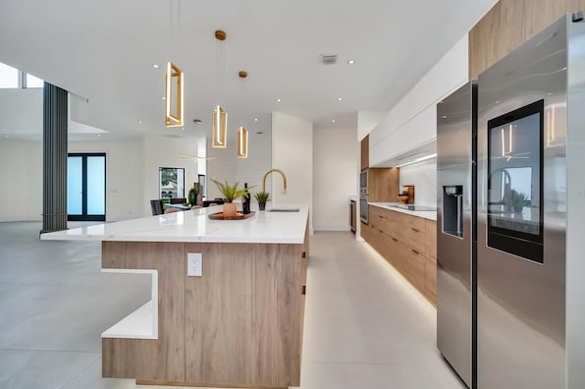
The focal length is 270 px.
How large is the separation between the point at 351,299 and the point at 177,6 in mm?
3498

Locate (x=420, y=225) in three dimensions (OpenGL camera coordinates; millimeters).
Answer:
(1321, -319, -2742)

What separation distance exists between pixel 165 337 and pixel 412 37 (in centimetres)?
391

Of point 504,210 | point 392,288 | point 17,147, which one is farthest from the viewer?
point 17,147

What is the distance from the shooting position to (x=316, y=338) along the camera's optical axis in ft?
6.76

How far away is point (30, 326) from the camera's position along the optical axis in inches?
89.3

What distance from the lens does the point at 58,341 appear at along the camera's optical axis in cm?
204

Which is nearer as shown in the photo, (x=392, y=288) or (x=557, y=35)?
(x=557, y=35)

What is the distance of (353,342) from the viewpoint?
200cm

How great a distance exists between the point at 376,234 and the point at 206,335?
12.5 ft

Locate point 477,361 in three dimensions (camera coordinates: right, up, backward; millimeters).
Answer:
(991, -890, -1417)

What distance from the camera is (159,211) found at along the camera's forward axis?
195 inches

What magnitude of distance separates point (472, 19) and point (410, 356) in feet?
11.2

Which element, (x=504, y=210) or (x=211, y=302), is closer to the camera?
(x=504, y=210)

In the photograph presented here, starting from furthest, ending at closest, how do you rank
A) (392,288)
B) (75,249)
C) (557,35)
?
1. (75,249)
2. (392,288)
3. (557,35)

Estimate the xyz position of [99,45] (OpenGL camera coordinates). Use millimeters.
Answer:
(-2555, 1974, -3664)

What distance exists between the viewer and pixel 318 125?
7534 millimetres

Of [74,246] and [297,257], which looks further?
[74,246]

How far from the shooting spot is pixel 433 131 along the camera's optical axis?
274 cm

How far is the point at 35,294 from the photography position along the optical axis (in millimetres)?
2982

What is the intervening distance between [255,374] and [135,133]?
9.72 metres

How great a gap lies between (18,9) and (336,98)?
4590mm

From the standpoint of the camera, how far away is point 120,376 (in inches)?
60.4
